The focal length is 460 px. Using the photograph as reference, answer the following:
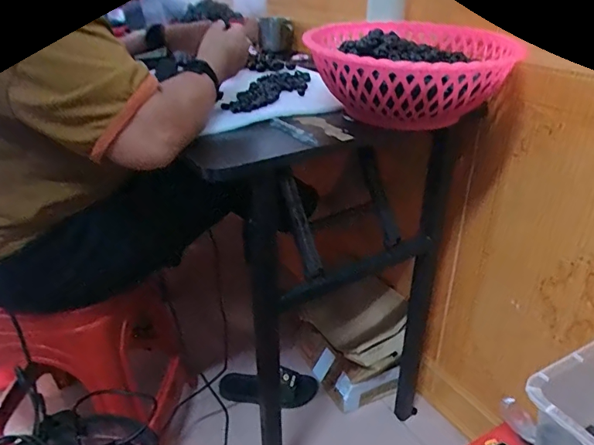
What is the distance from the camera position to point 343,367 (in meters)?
1.15

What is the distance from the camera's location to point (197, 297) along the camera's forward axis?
108.1 cm

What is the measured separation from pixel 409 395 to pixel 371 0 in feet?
2.73

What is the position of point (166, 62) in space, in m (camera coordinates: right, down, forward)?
(-0.228, -0.279, 0.809)

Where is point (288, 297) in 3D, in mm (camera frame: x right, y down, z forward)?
(-14, 118, 731)

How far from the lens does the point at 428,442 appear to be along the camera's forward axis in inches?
41.54

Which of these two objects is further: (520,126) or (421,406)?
(421,406)

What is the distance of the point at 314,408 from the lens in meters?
1.10

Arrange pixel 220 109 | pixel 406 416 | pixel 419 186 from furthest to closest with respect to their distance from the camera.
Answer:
1. pixel 406 416
2. pixel 419 186
3. pixel 220 109

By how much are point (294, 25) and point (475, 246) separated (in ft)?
2.37

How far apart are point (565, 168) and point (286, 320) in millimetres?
708

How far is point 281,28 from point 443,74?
0.78 metres

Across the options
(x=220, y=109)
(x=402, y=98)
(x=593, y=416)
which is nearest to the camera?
(x=593, y=416)

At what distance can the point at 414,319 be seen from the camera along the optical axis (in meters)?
0.97

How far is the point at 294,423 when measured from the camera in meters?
1.06

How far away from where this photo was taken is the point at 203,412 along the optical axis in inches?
44.97

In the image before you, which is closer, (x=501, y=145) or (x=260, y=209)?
(x=260, y=209)

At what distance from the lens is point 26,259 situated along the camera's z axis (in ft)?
2.22

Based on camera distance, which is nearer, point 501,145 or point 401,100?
point 401,100

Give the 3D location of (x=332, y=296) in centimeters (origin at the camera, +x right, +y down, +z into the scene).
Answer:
(9.2, 18.9, 118.3)

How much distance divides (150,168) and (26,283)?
0.29m

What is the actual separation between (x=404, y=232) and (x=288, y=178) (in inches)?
10.63

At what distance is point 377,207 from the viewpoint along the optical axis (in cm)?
82.5
